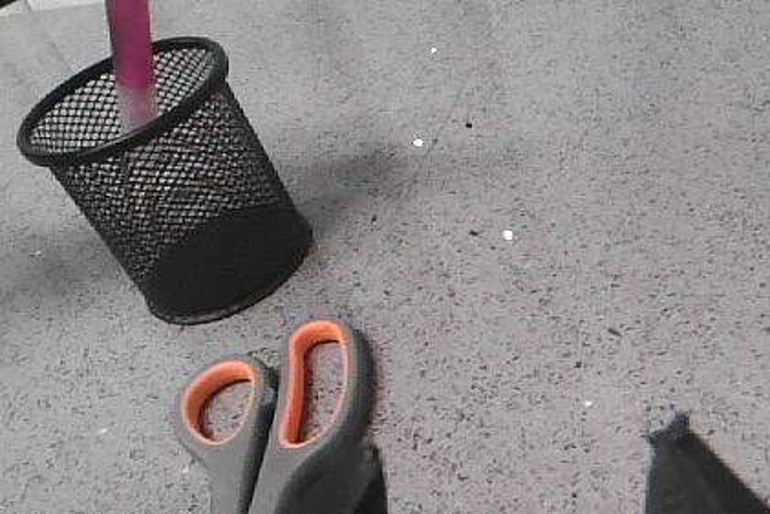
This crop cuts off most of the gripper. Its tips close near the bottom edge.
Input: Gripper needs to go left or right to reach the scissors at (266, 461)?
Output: Should be left.
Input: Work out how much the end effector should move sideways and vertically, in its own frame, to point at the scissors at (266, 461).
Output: It's 88mm to the left and 110mm down in the gripper's frame.
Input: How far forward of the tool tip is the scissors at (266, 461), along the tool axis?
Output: Close to 178mm.
